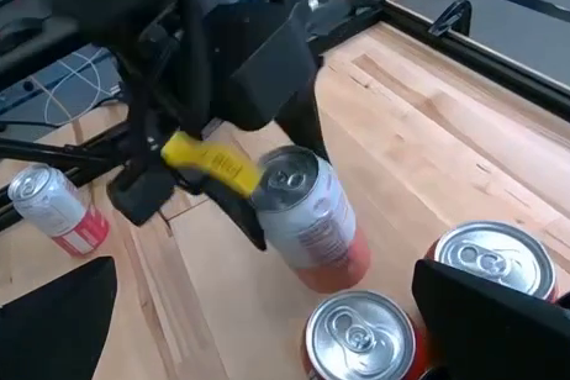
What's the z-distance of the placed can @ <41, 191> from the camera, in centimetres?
~44.2 centimetres
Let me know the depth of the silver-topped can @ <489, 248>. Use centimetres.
~21.5 centimetres
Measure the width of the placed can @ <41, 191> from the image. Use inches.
~2.4 inches
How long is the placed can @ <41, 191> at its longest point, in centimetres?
~12.8 centimetres
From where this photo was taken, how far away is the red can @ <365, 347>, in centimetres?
~20.4 centimetres
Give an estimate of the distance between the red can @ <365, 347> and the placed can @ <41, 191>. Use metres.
~0.380 metres
